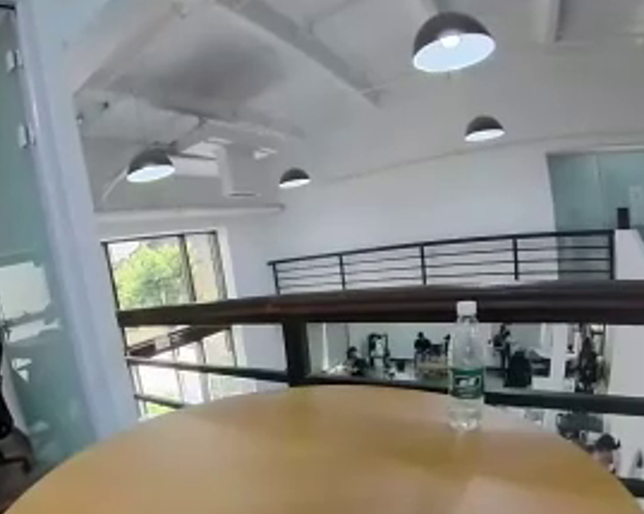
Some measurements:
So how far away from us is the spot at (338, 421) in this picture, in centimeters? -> 71.6 cm.
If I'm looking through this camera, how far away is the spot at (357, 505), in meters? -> 0.448 m.
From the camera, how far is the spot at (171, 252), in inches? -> 215.0 in.
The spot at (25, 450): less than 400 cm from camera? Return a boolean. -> True
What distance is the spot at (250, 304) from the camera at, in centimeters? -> 106.1 cm.
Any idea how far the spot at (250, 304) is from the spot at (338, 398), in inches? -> 15.2 in.
